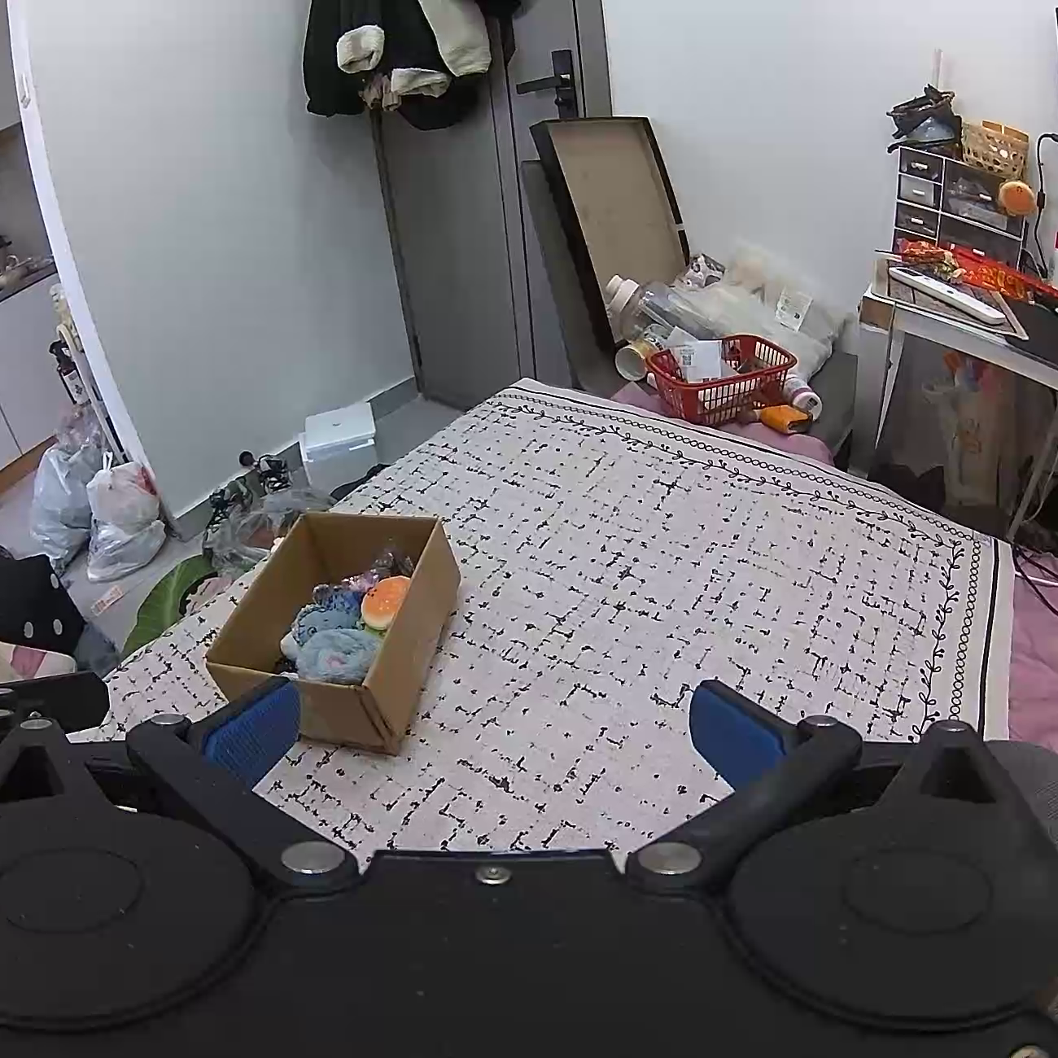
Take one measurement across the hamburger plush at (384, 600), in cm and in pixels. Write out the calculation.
Real span ≈ 5.5 cm
Endpoints: (367, 627), (400, 575)
Span in the image = √((400 - 367)² + (627 - 575)²) = 62 px
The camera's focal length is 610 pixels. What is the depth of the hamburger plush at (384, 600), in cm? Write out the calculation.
Depth = focal length × real span / span in the image = 610 × 5.5 / 62 = 54.1 cm
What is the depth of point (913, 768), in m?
0.065
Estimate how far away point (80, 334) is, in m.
1.249
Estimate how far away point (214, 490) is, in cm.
156.0
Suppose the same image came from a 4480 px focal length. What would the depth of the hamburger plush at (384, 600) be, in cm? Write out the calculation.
Depth = focal length × real span / span in the image = 4480 × 5.5 / 62 = 397.4 cm
